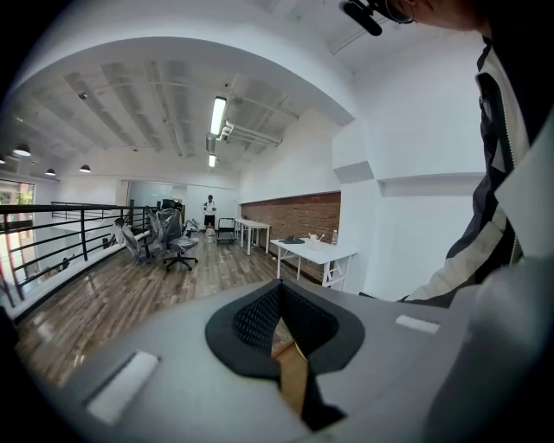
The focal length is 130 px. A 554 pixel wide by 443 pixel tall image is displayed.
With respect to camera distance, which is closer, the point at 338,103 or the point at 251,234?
the point at 338,103

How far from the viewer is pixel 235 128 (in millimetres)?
2282

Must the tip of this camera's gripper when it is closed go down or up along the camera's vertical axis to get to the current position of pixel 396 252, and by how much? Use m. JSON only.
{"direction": "down", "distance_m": 0.284}

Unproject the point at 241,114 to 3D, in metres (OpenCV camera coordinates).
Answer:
(-0.843, -2.323, 2.447)

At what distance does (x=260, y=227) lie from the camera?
3226 millimetres

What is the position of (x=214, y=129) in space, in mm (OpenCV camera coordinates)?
(-1398, -1922, 2367)

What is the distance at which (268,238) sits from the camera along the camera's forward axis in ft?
11.235

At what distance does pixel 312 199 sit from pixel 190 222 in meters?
4.559

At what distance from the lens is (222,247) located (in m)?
3.482

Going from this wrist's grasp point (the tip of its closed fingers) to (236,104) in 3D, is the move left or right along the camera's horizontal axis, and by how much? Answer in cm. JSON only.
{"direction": "left", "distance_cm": 69.7}

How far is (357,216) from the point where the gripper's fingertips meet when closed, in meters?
1.378

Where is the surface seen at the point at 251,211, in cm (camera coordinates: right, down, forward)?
(-100.1, -21.7, 478.2)

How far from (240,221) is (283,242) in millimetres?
2932

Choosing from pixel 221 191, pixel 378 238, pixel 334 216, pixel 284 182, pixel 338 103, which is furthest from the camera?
pixel 221 191

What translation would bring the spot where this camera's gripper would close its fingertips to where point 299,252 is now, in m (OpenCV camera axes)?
(0.186, 0.263, 1.044)

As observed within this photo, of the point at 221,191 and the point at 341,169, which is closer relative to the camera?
the point at 341,169

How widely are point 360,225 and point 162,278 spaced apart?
2.715 m

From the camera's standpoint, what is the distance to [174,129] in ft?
9.323

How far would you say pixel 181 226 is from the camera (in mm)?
2233

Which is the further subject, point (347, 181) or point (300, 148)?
point (300, 148)

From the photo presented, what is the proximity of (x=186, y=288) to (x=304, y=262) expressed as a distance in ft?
6.068

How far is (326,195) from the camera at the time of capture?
1.832m

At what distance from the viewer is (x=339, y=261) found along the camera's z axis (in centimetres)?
132.6

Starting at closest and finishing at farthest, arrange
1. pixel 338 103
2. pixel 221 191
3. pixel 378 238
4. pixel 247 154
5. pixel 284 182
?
pixel 338 103 → pixel 378 238 → pixel 284 182 → pixel 247 154 → pixel 221 191

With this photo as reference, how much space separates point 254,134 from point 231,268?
109.58 inches

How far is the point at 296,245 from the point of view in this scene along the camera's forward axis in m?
1.396

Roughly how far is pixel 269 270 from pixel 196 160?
5005mm
